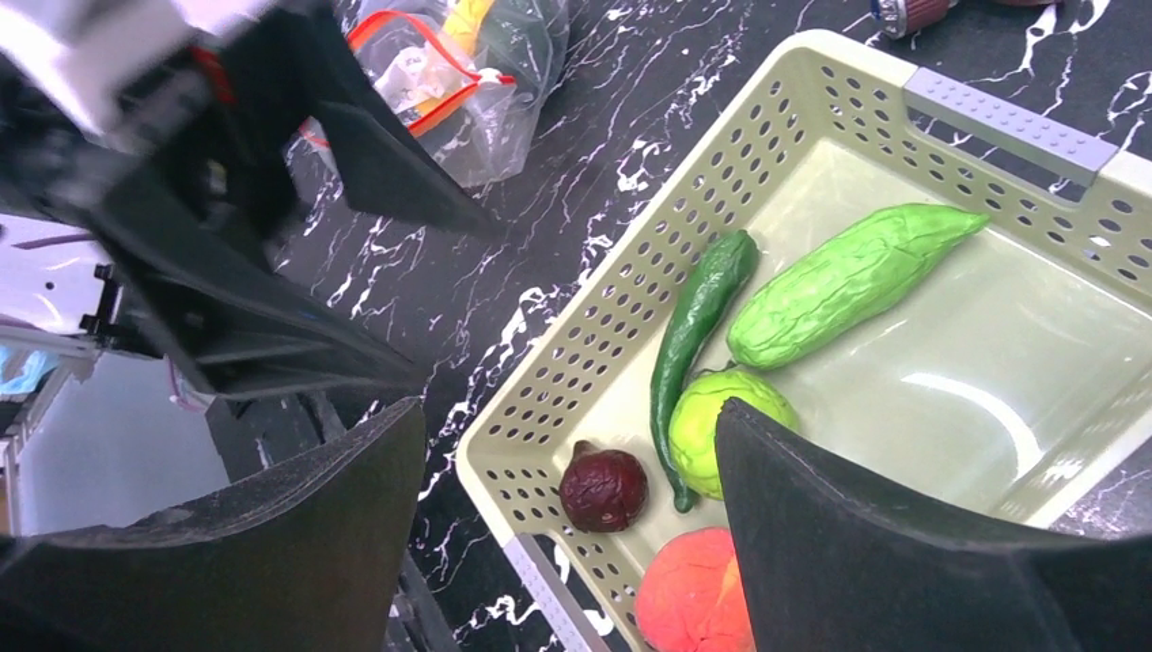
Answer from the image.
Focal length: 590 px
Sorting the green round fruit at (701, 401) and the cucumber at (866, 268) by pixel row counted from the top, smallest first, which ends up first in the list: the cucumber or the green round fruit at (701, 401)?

The cucumber.

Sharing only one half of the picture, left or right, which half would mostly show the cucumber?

Right.

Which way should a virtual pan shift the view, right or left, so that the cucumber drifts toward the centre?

Right.

